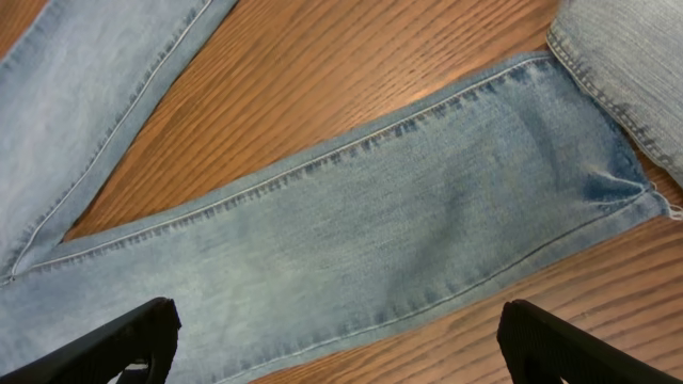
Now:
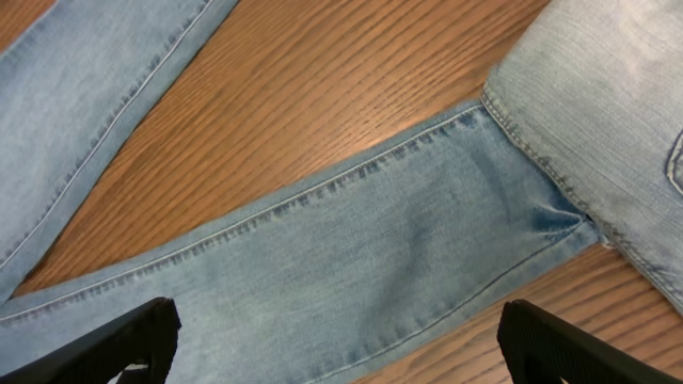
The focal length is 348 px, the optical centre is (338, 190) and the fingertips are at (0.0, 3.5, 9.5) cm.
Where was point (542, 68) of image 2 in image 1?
[627, 0]
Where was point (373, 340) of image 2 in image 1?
[402, 303]
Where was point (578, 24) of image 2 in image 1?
out of view
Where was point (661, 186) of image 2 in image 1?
out of view
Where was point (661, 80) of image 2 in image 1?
out of view
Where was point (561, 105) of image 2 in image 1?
[648, 42]
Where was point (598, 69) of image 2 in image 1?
out of view
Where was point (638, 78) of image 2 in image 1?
out of view
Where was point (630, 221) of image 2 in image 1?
out of view
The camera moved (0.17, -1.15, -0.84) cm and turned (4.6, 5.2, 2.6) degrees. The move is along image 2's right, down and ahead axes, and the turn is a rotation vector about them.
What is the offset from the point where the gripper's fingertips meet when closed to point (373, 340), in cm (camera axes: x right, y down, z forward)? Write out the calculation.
Same point in image 1: (402, 303)
Lens distortion: small
With the camera's turn undone = (402, 303) rotated by (-4.6, -5.2, -2.6) degrees = (377, 331)
Parallax in y = 331 - 340 = -9 px, too small to triangulate
Depth by eye ≈ 27.9 cm
Right of the camera = (x - centre x) * depth / focal length = (373 - 338) * 27.9 / 348 = 2.8 cm
Down from the camera = (y - centre y) * depth / focal length = (340 - 190) * 27.9 / 348 = 12.0 cm
From the fingertips = (right, down, depth) - fingertips = (2.8, 12.0, 27.9) - (0.0, 3.5, 9.5) = (2.8, 8.5, 18.4) cm
Is that point where the fingertips would close? no
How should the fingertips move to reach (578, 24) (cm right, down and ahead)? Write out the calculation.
Same point in image 1: out of view, so can't triangulate
Depth by eye ≈ 21.2 cm
Right of the camera ≈ 14.9 cm
Down from the camera ≈ -10.3 cm
From the fingertips = (right, down, depth) - fingertips = (14.9, -10.3, 21.2) - (0.0, 3.5, 9.5) = (14.9, -13.8, 11.7) cm
Is that point where the fingertips would close? no
